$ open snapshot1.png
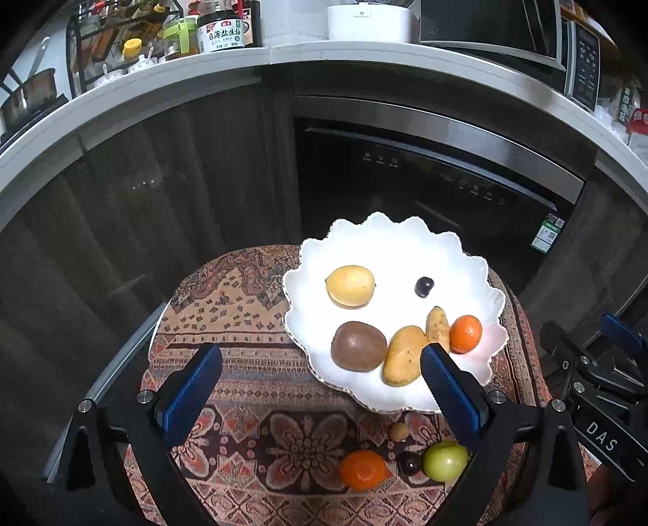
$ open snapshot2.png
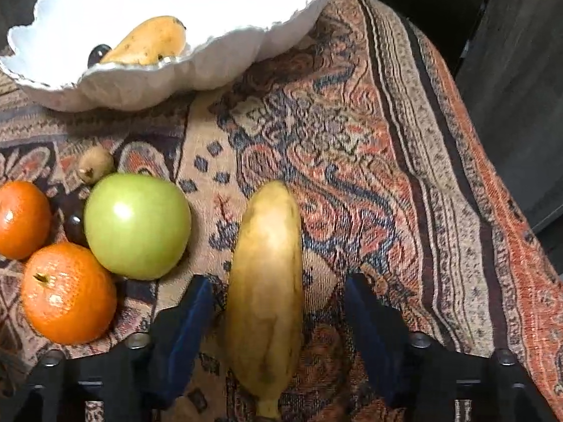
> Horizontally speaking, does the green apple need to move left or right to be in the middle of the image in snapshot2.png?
right
